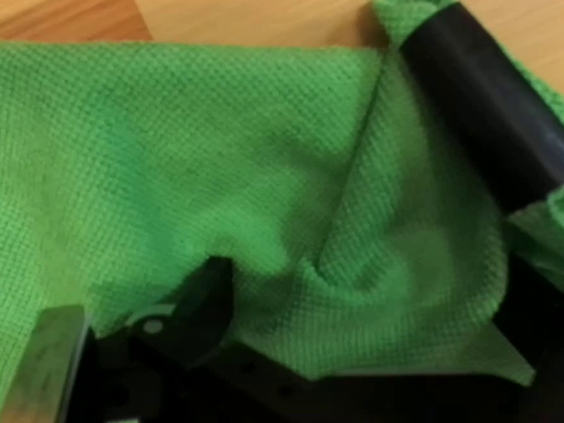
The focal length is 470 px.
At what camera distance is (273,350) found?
0.473 feet

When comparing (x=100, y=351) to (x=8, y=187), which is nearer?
(x=100, y=351)

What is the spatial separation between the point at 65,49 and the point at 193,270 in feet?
0.234

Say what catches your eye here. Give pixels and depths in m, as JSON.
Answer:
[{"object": "green towel", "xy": [53, 175], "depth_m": 0.132}]

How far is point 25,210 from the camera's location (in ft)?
0.454

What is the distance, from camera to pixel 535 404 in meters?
0.078

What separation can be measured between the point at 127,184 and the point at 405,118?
7.9 cm

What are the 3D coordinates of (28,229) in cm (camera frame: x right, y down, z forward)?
(-7.6, 0.5, 14.0)

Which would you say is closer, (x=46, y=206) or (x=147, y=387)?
(x=147, y=387)

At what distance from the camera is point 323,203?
0.456 ft

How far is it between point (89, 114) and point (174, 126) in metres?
0.023

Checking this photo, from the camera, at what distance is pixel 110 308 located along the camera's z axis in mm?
139

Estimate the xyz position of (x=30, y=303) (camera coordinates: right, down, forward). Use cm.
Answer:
(-7.8, 2.8, 14.5)

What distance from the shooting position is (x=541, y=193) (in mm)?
111

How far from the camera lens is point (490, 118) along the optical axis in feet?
0.373

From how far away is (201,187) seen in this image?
13.9cm

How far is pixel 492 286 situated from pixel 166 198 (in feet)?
0.318

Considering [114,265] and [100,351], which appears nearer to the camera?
[100,351]
